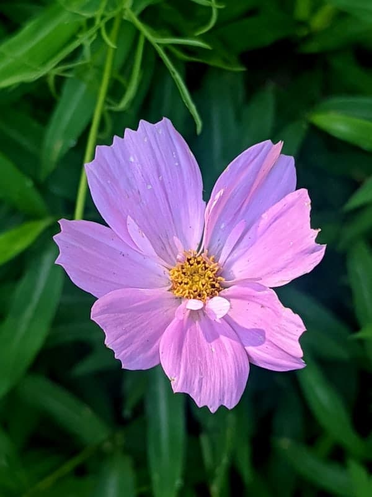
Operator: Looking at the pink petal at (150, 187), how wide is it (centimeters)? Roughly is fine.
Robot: about 3 centimeters
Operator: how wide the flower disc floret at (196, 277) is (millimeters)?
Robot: about 14 millimeters
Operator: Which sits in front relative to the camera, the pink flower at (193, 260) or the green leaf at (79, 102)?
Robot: the pink flower
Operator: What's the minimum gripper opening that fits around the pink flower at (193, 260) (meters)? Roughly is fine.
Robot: about 0.07 meters
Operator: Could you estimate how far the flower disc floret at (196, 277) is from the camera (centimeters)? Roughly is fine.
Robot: about 26 centimeters
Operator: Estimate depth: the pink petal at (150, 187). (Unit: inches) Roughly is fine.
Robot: about 10 inches
